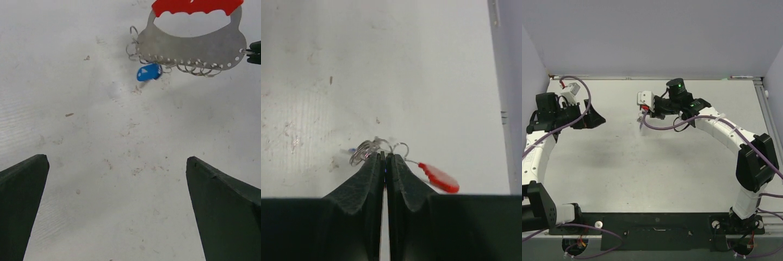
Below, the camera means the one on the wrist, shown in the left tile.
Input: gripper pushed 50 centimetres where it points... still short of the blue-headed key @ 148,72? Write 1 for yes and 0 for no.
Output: 0
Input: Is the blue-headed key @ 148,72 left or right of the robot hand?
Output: right
